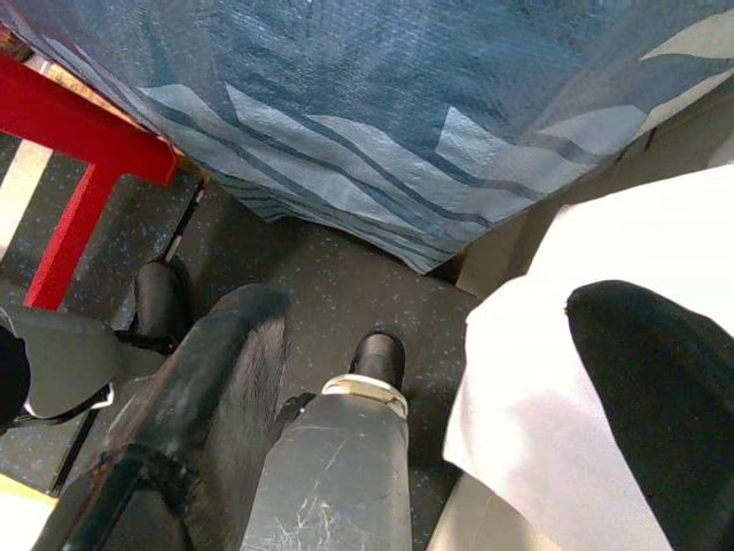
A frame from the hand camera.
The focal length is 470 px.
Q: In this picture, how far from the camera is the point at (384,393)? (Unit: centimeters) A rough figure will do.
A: about 37 cm
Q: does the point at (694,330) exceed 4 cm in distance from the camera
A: yep
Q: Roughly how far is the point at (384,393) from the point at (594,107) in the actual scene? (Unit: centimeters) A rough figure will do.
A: about 25 cm
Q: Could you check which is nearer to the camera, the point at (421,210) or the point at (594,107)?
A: the point at (594,107)
